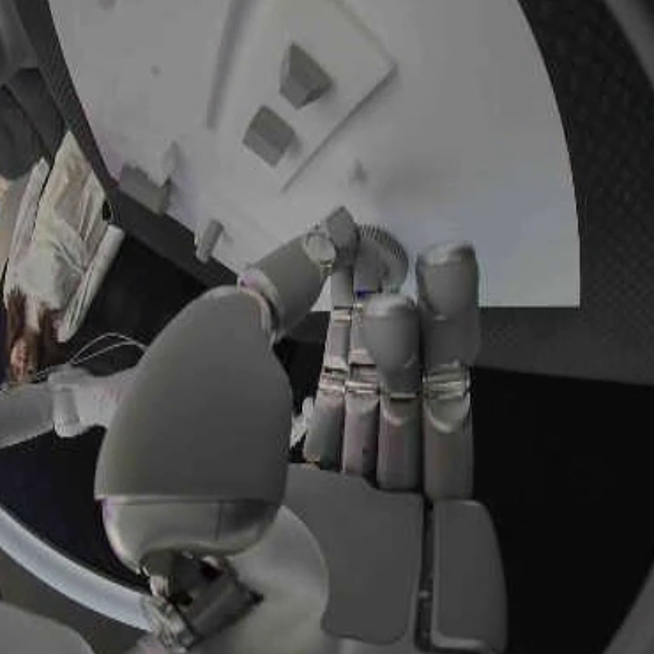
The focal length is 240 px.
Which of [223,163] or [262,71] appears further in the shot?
[223,163]

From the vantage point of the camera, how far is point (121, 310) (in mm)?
746

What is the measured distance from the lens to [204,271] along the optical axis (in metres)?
0.505

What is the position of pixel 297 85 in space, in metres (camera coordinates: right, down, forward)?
(-0.009, -0.073, 0.073)

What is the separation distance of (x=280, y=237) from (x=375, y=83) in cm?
16.2

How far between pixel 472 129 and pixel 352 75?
0.054m

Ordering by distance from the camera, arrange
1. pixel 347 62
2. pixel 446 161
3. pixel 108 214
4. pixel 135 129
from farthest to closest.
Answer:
pixel 108 214
pixel 135 129
pixel 446 161
pixel 347 62

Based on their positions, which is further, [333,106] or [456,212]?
[456,212]

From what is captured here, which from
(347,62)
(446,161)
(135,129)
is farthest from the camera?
(135,129)

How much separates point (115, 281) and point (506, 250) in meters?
1.146

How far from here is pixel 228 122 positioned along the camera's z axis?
124mm

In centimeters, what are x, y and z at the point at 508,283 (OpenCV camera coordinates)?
(12.9, -2.4, 14.5)

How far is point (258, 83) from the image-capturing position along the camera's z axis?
0.302 feet

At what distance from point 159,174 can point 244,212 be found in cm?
8.9

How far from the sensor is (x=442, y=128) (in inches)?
3.45

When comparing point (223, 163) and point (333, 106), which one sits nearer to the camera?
point (333, 106)

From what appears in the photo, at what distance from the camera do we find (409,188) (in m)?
0.124

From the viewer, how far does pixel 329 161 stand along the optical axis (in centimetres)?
12.9

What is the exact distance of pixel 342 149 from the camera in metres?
0.119

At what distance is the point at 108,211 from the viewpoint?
0.395m

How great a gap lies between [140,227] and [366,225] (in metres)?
0.506

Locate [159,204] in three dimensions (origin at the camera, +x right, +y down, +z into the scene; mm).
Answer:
(-178, -109, 208)
